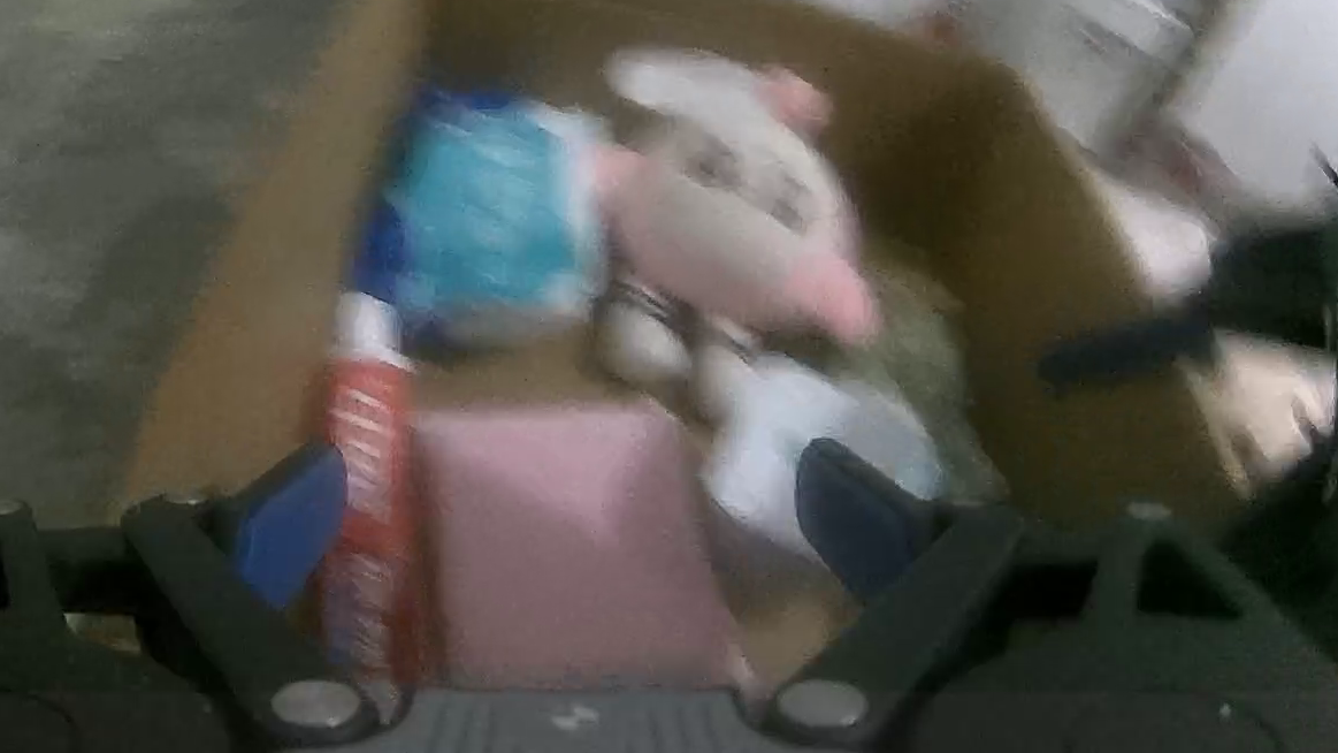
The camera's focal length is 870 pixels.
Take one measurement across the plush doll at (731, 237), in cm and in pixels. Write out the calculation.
Actual size ≈ 10.1 cm
Opposite edges: (611, 238), (855, 236)
Size in pixels = √((855 - 611)² + (238 - 236)²) = 244 px
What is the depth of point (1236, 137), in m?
1.685
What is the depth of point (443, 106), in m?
0.360
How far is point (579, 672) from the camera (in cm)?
23.7
